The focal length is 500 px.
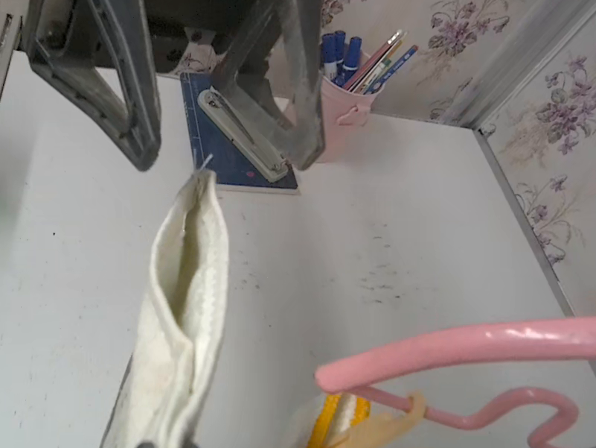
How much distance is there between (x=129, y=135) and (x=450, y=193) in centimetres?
66.6

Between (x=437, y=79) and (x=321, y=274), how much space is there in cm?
43.5

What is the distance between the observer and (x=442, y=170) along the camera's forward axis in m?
0.80

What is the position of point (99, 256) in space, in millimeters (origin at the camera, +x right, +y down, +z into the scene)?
(-200, 32, 480)

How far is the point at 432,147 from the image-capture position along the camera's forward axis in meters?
0.82

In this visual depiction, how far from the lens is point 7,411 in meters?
0.37

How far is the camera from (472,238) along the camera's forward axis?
2.423ft

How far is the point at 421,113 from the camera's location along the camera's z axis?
3.058ft

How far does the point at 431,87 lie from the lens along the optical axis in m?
0.89

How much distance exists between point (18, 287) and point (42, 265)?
0.03 meters

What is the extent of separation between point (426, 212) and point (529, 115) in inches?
9.82

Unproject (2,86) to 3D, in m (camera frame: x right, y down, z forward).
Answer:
(-0.358, -0.157, 0.537)

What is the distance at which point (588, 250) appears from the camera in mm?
765

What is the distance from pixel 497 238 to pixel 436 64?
0.887 ft

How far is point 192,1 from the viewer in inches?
8.25

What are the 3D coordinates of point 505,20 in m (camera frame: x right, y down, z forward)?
(0.285, -0.278, 0.818)

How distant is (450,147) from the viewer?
83.8 centimetres
